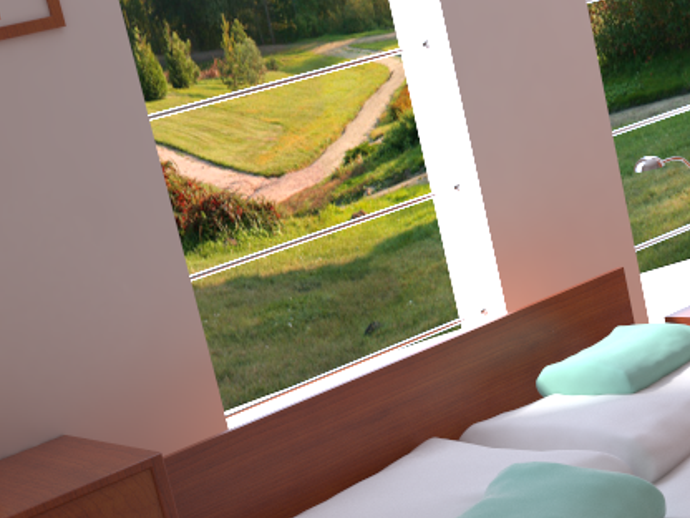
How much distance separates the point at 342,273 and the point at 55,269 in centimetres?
298

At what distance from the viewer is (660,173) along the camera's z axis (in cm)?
646

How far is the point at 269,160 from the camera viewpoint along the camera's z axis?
582 cm

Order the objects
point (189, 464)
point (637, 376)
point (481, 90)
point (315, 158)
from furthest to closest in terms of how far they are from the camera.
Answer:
point (315, 158)
point (481, 90)
point (637, 376)
point (189, 464)

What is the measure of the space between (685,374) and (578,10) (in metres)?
1.19

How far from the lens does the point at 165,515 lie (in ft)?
8.98

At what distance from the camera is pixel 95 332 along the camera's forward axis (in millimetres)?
3113

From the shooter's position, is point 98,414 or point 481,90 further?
point 481,90

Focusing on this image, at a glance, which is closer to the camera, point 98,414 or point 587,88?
point 98,414

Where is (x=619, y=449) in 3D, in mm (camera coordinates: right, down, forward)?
(549, 381, 2954)

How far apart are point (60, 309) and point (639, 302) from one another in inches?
69.9

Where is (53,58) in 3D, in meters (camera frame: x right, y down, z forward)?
(-0.61, -0.42, 3.07)

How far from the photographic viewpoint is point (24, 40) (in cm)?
303

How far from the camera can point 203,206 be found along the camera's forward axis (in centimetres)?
568

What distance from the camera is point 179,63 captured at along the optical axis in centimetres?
563

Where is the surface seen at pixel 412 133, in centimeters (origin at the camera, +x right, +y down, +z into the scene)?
(27, -51, 608)

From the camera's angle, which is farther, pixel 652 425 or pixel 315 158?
pixel 315 158

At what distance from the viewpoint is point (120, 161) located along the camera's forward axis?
3157 millimetres

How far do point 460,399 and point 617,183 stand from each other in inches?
39.1

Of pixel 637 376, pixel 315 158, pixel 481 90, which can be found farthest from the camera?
pixel 315 158

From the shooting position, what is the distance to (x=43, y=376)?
304 centimetres

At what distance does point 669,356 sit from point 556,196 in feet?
2.53

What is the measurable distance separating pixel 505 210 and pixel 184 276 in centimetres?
98
